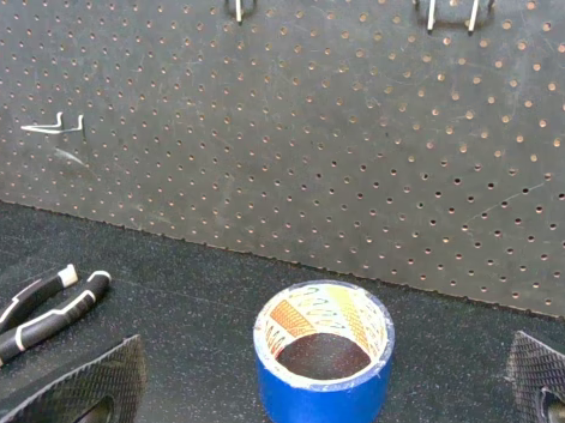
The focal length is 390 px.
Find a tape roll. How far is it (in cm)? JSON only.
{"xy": [323, 307], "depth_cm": 27.2}
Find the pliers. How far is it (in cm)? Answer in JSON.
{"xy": [8, 336], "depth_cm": 27.7}
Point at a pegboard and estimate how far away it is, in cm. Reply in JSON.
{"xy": [475, 167], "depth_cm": 31.2}
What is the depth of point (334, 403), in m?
0.214
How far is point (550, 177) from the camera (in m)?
0.299
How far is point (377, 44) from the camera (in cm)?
30.3
